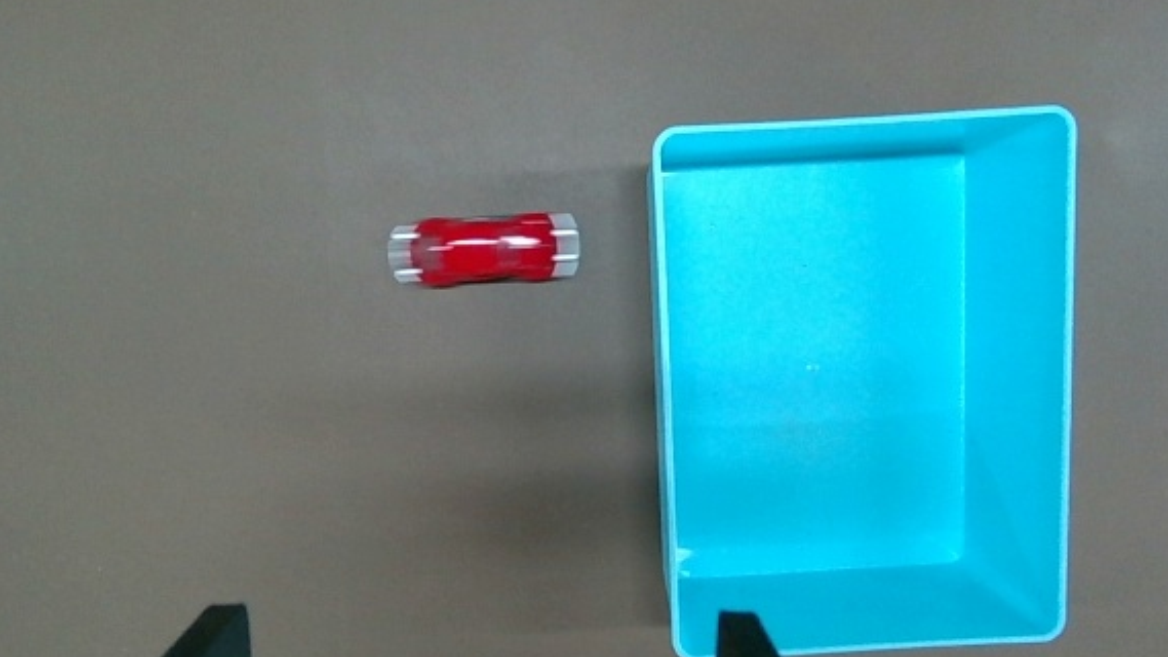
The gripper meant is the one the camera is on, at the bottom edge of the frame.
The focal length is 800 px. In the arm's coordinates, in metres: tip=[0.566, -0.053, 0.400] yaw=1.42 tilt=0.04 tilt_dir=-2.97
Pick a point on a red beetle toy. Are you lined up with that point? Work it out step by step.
Red beetle toy: pixel (485, 251)
Going straight down, the gripper lands at: (529, 379)
Gap right in the image ≈ -0.026 m
Gap up in the image ≈ 0.089 m
Image right, in the arm's axes = (cos(yaw), sin(yaw)) = (cos(1.42), sin(1.42)) = (0.150, 0.989)
Image up, in the arm's axes = (-sin(yaw), cos(yaw)) = (-0.989, 0.150)
Move = gap right * image right + gap up * image up = -0.026 * (0.150, 0.989) + 0.089 * (-0.989, 0.150) = (-0.092, -0.012) m
New position = tip + move = (0.566, -0.053) + (-0.092, -0.012) = (0.474, -0.065) m
Distance to move = sqrt((-0.092)^2 + (-0.012)^2) = 0.093 m
Lined up (within 0.02 m)? 0.093 >= 0.02, so no
